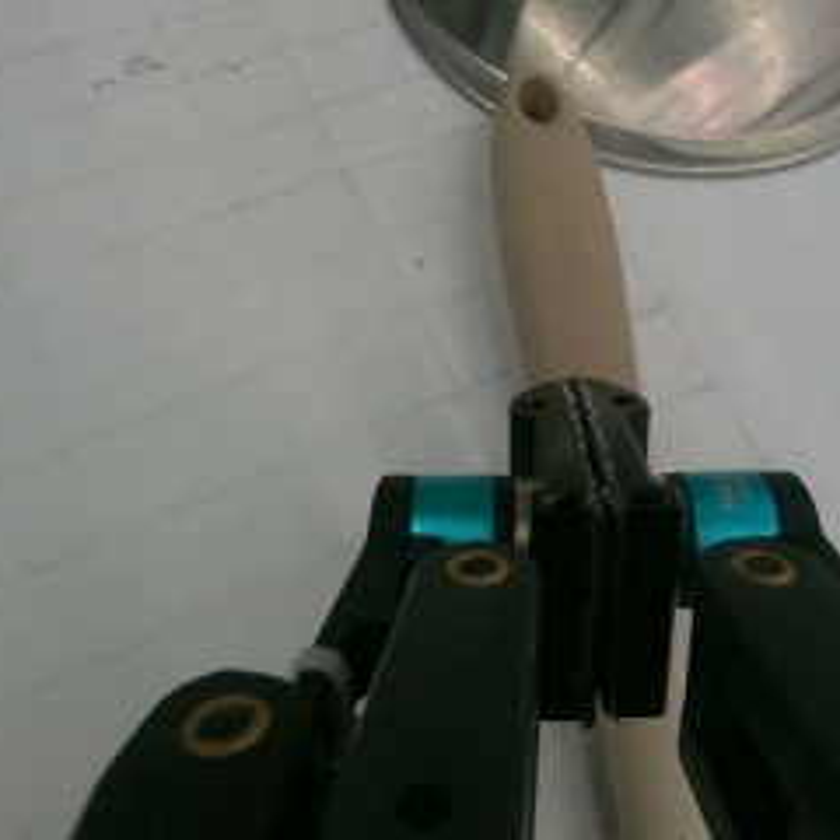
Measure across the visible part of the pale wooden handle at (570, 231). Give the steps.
True size ≈ 2.1 cm
Edge pixels: (502, 243), (609, 225)
Apparent size = √((609 - 502)² + (243 - 225)²) = 109 px
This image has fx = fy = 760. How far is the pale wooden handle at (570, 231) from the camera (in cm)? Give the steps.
Depth = focal length × true size / apparent size = 760 × 2.1 / 109 = 14.6 cm
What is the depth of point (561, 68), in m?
0.177
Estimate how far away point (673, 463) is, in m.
0.146
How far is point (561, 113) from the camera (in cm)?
15.6
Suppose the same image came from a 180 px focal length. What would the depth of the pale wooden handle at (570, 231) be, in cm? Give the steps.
Depth = focal length × true size / apparent size = 180 × 2.1 / 109 = 3.5 cm
